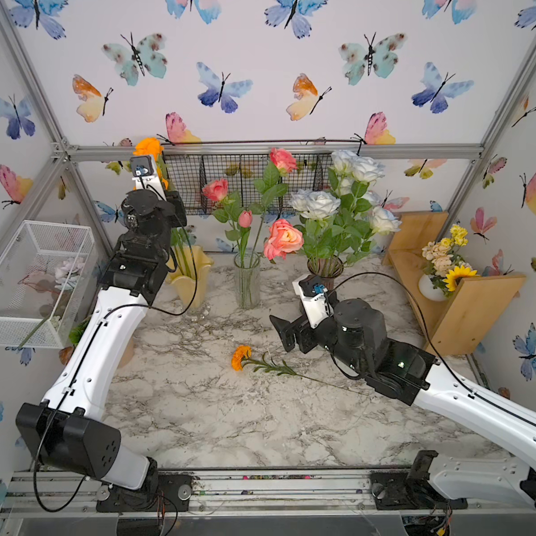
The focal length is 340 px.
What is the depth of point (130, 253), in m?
0.547
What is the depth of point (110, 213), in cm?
114.3
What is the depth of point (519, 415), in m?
0.438
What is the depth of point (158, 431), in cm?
84.5
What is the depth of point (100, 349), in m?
0.452
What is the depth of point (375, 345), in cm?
50.7
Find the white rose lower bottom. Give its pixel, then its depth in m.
(315, 204), 0.762 m
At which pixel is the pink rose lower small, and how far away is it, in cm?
(245, 218), 87.2 cm
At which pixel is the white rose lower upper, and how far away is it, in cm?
(309, 203), 76.2 cm
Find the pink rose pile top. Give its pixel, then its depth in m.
(284, 239), 0.666 m
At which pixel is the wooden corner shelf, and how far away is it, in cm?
(457, 320), 85.6 cm
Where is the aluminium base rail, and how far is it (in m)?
(358, 499), 0.749 m
